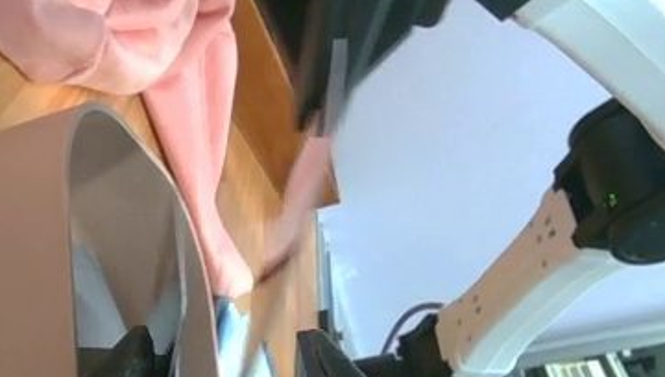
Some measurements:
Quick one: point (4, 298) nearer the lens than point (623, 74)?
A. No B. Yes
B
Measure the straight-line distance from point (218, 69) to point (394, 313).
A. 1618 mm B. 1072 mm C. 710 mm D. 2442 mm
C
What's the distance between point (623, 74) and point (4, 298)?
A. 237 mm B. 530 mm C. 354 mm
C
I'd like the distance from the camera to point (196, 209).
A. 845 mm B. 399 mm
B
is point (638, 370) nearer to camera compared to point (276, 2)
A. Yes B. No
B
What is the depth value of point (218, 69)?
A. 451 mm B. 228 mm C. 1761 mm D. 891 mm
A
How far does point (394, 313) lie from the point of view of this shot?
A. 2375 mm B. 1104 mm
B
